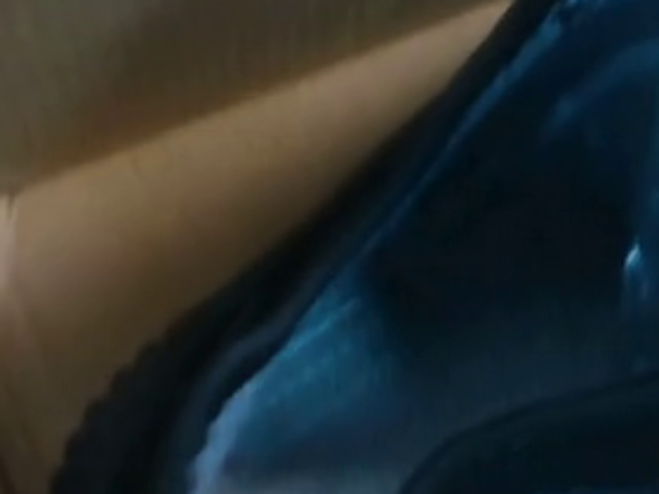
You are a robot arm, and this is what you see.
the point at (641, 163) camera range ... 21.8 cm
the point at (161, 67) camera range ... 27.6 cm
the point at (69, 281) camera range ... 29.3 cm
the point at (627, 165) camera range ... 22.0 cm
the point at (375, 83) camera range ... 30.4 cm
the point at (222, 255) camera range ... 29.4 cm
